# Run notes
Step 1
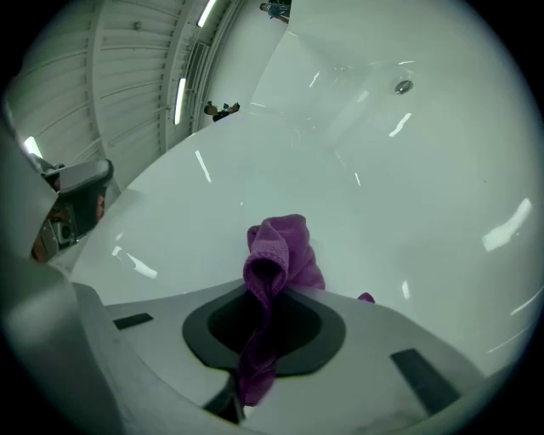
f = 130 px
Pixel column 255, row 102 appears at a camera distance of 73 cm.
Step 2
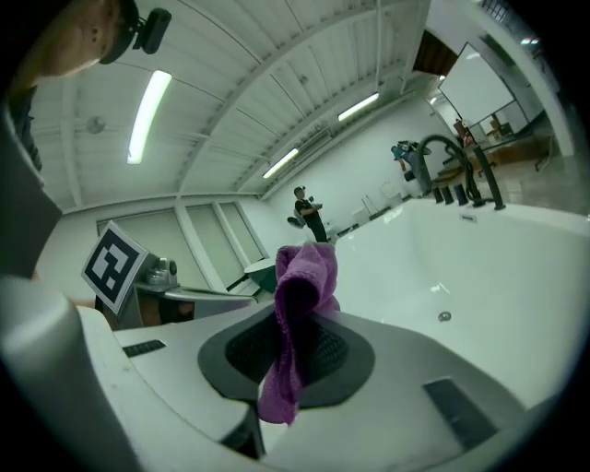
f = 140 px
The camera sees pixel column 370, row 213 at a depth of 374 cm.
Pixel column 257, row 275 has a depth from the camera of 250 cm.
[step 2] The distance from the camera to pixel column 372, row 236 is 104 cm.
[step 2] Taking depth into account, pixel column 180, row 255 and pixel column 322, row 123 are 436 cm apart.
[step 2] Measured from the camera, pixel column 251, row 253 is 380 cm away.
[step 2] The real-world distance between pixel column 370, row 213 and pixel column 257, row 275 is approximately 345 cm.
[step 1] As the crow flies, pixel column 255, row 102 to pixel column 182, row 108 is 368 cm.
